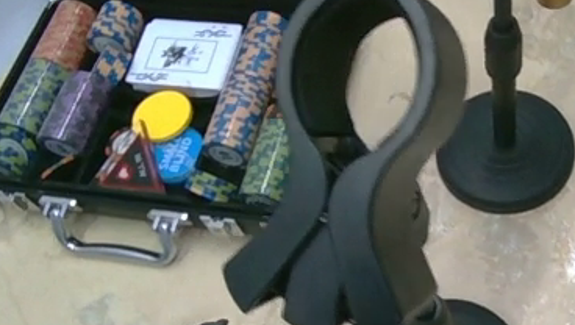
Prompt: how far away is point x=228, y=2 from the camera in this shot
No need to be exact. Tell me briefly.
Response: 641 mm, roughly.

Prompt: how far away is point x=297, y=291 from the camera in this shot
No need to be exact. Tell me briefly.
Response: 185 mm, roughly.

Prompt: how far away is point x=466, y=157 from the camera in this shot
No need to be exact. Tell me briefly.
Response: 513 mm, roughly.

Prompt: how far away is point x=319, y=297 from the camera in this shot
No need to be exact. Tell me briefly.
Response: 182 mm, roughly.

